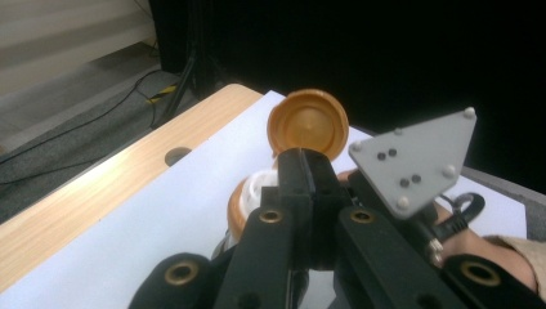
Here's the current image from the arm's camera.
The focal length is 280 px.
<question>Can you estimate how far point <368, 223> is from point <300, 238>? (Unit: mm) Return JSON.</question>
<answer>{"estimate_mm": 20}</answer>
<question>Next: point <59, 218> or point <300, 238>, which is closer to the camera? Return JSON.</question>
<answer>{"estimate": "point <300, 238>"}</answer>
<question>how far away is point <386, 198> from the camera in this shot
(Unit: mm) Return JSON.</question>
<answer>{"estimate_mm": 136}</answer>
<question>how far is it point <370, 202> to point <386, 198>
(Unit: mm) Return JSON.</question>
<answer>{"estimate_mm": 20}</answer>
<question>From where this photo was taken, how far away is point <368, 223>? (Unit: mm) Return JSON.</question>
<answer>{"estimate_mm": 68}</answer>
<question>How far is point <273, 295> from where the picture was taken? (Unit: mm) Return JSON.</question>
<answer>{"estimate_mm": 48}</answer>
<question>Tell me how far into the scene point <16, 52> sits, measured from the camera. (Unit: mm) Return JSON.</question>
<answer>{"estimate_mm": 1112}</answer>
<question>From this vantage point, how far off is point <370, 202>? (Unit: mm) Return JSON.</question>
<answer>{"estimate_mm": 155}</answer>
